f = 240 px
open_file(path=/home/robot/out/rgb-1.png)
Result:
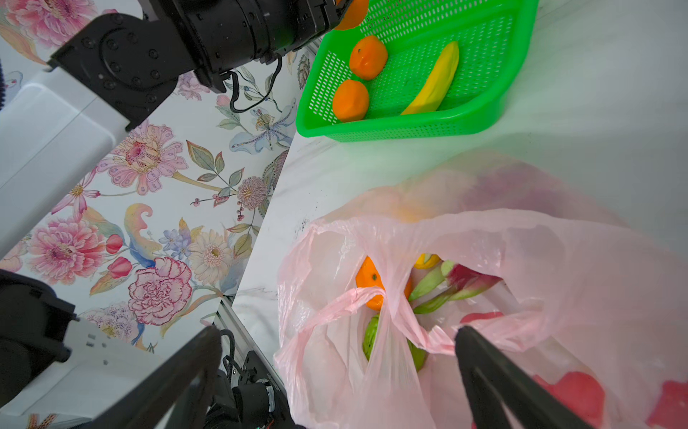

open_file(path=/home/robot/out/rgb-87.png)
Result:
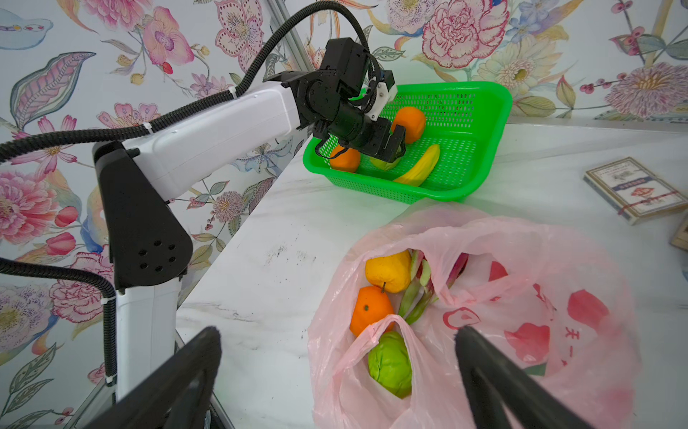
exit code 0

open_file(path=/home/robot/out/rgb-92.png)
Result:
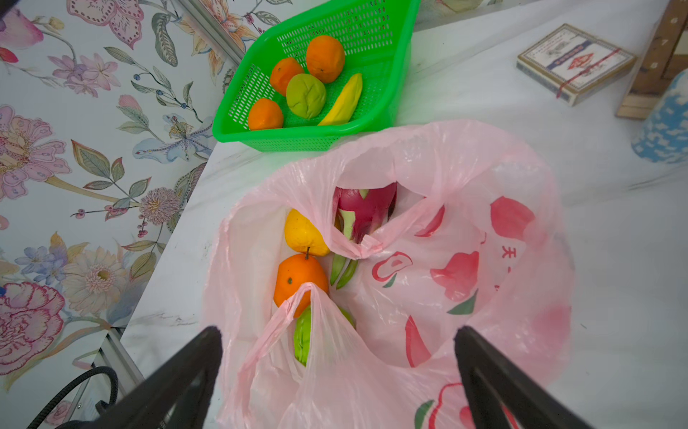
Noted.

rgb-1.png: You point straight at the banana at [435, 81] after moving six inches right and three inches up.
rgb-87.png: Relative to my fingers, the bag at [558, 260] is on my right.
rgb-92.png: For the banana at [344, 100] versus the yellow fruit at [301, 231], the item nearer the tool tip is the yellow fruit.
